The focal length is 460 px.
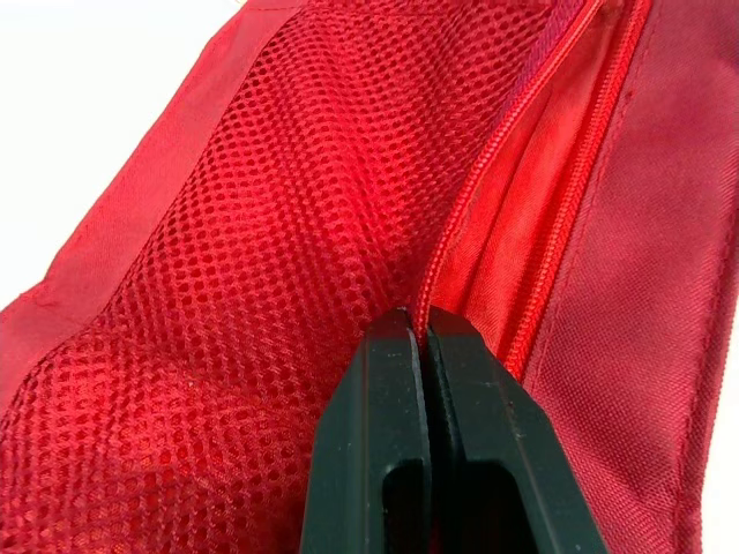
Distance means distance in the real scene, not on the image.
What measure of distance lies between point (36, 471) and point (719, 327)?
13.8 centimetres

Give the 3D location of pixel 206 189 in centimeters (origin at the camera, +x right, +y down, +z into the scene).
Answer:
(-4.4, -2.3, 12.2)

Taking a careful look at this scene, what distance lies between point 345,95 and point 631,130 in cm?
7.5

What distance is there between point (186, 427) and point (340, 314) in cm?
3.9

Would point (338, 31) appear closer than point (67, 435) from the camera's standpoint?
No

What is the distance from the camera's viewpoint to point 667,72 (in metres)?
0.114

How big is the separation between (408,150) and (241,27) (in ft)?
0.313

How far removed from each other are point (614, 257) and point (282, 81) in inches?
4.06

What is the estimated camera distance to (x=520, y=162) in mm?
108

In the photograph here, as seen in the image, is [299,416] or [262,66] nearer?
[299,416]

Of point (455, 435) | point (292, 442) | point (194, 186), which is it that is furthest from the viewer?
point (194, 186)

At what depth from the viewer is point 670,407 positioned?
8.3 cm

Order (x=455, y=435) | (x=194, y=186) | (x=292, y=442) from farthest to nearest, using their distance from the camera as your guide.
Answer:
(x=194, y=186)
(x=292, y=442)
(x=455, y=435)

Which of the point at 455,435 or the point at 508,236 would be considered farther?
the point at 508,236

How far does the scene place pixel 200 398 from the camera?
96 millimetres

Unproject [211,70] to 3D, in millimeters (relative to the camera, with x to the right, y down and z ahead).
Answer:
(-56, -73, 160)

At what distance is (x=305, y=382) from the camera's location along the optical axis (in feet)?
0.311

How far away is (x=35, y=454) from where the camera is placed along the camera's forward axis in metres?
0.090

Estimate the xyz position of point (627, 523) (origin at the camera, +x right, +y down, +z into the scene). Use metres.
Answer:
(0.043, 0.042, 0.076)

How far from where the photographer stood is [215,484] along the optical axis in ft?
0.282

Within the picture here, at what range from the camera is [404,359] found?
7.1cm

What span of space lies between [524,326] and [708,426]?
0.036 meters

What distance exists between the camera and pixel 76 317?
0.115 metres
